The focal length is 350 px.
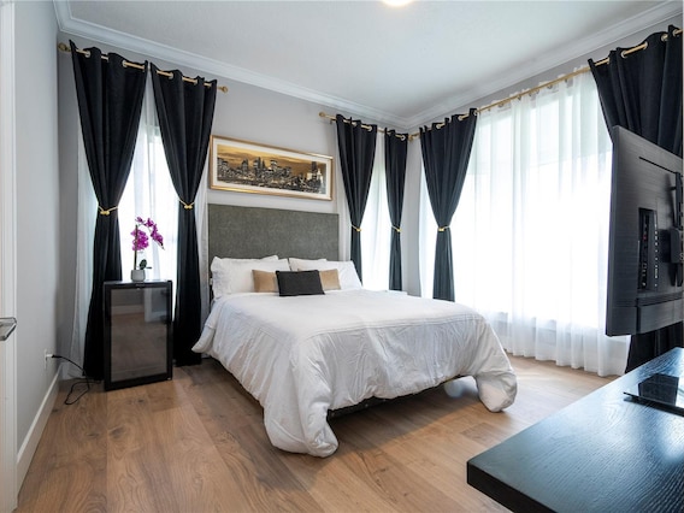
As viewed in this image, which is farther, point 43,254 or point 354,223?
point 354,223

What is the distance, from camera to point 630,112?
107 inches

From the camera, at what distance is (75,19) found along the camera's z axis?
2.79 m

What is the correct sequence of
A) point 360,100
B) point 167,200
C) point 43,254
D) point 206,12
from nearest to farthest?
point 43,254 < point 206,12 < point 167,200 < point 360,100

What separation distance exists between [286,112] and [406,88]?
1.37 metres

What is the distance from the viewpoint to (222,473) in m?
1.63

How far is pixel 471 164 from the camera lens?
404 centimetres

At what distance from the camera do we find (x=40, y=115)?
2056 millimetres

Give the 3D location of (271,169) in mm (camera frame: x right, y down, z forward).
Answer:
(-760, -940, 3810)

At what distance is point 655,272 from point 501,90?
11.9 ft

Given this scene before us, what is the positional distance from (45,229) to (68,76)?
4.90 ft

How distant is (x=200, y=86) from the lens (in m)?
3.24

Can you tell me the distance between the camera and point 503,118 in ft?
12.2

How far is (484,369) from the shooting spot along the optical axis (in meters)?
2.37

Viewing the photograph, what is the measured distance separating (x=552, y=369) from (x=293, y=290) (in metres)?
2.40

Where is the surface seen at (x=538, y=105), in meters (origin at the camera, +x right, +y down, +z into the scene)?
(1.88, -1.44, 3.40)

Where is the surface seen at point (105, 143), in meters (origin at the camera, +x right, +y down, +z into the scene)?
(-1.92, -0.91, 2.85)

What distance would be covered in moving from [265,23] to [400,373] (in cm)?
282

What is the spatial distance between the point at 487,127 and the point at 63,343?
14.7ft

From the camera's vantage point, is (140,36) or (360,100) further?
(360,100)

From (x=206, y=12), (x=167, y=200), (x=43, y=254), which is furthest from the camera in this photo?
(x=167, y=200)

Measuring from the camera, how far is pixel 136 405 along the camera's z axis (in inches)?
92.4

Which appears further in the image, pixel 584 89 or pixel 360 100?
pixel 360 100
